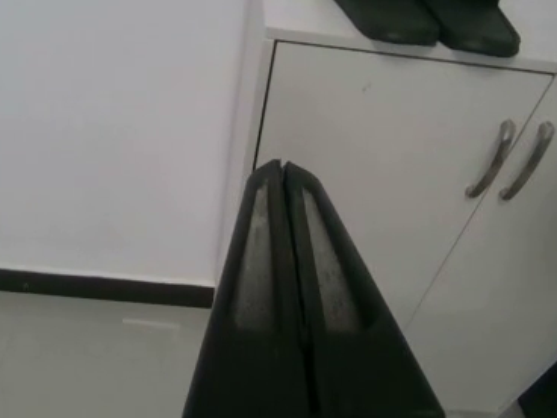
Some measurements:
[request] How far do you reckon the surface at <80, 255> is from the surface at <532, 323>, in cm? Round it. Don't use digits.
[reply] seventy-eight centimetres
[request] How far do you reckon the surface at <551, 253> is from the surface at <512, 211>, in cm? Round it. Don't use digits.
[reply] ten centimetres
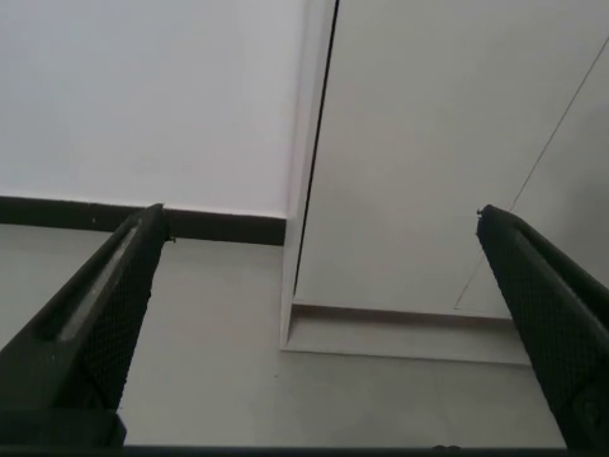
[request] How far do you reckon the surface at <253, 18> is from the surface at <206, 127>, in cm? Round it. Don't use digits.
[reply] nineteen centimetres
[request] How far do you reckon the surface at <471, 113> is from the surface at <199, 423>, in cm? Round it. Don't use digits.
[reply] fifty-four centimetres
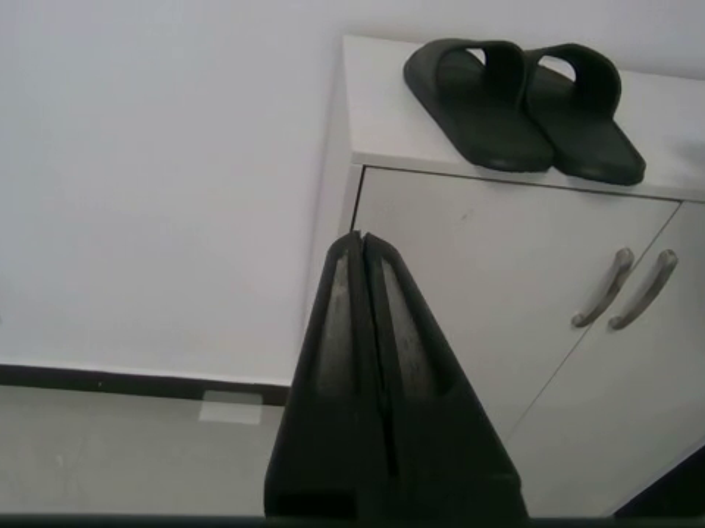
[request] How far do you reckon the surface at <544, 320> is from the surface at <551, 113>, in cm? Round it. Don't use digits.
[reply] nineteen centimetres
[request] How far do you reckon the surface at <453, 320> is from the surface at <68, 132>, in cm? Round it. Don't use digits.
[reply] fifty-three centimetres
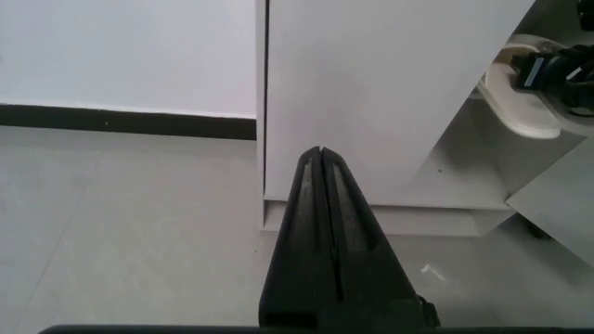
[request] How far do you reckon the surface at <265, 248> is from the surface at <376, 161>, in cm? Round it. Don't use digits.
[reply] thirty centimetres
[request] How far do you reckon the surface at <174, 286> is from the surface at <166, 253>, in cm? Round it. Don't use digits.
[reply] seven centimetres
